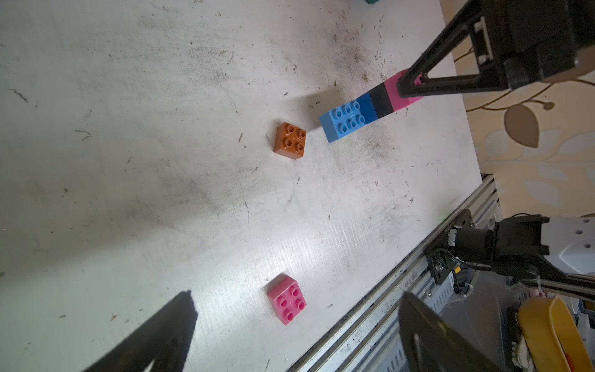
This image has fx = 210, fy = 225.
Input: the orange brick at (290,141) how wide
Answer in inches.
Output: Approx. 1.3 in.
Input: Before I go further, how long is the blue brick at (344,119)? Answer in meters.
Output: Approx. 0.049 m.
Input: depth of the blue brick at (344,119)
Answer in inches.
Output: Approx. 9.8 in.
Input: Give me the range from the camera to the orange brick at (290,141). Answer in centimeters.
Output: Approx. 23.8 cm.
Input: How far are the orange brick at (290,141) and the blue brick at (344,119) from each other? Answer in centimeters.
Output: Approx. 7.1 cm.
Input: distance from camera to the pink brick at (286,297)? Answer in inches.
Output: Approx. 8.8 in.
